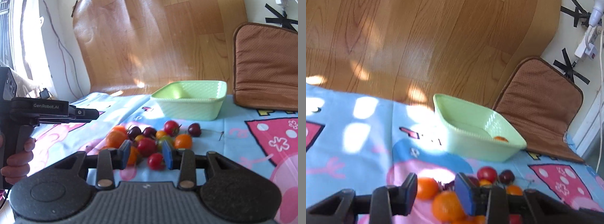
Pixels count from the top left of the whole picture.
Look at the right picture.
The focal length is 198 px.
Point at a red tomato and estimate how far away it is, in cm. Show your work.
Location: (486, 173)
Edge pixels: (477, 171), (497, 176)
Size in pixels = √((497 − 477)² + (176 − 171)²) = 21 px
Actual size ≈ 3.1 cm
Distance = focal length × actual size / size in pixels = 198 × 3.1 / 21 = 29.2 cm
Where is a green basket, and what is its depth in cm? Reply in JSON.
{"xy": [490, 147], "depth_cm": 32.4}
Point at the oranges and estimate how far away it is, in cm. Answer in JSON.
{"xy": [447, 206], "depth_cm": 19.0}
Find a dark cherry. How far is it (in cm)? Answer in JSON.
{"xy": [506, 176], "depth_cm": 30.1}
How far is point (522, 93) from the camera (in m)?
0.533
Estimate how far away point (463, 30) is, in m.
0.412
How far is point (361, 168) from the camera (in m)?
0.231
